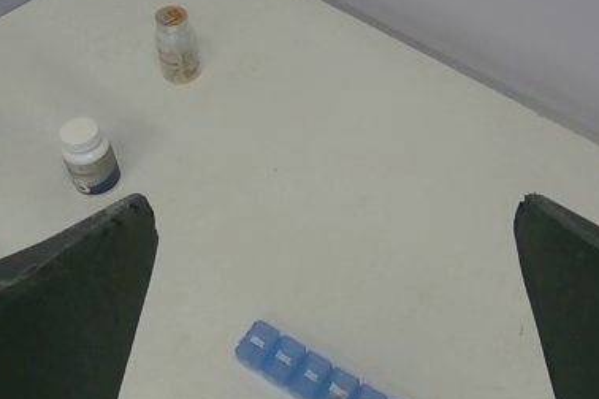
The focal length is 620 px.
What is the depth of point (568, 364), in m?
0.116
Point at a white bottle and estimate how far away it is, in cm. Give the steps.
Position in the image: (89, 155)
Opposite edges: (73, 118), (103, 192)
Apparent span = sqrt((103 - 73)^2 + (192 - 118)^2) = 80 px
True span: about 8.7 cm
Distance = focal length * true span / apparent span = 620 * 8.7 / 80 = 67.4 cm
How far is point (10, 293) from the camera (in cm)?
9.1
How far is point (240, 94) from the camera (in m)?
0.802
